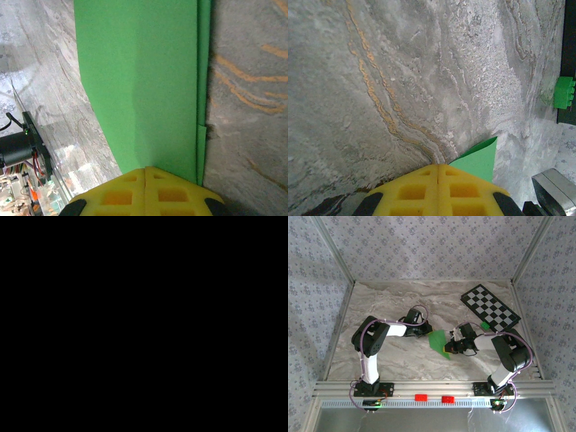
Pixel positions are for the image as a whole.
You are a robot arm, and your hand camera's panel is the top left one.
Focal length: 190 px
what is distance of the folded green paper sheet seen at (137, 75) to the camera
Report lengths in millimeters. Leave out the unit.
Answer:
84
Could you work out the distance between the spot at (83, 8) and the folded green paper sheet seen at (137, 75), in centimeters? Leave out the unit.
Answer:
5.9
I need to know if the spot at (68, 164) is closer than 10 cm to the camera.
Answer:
No.
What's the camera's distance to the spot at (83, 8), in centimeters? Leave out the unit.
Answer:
10.9
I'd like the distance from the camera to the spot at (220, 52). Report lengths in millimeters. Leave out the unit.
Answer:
54
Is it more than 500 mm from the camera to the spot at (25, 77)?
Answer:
No.
